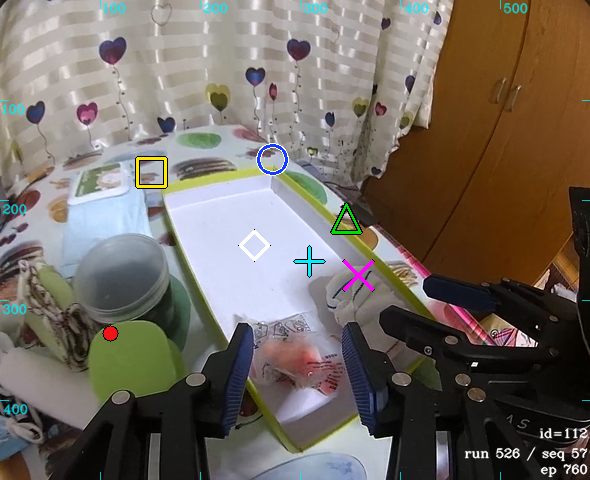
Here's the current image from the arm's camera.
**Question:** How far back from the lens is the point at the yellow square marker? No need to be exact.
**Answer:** 35 cm

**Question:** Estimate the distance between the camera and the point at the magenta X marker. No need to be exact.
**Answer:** 19 cm

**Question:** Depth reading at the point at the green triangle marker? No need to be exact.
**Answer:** 34 cm

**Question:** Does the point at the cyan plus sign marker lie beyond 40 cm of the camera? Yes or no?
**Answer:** No

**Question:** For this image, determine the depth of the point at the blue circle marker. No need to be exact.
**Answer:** 43 cm

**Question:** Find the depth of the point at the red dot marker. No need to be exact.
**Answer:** 10 cm

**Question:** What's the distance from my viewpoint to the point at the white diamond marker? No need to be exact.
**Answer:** 26 cm

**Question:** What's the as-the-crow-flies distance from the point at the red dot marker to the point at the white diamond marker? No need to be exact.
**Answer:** 17 cm

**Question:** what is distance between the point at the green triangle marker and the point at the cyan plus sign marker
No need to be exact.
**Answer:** 11 cm

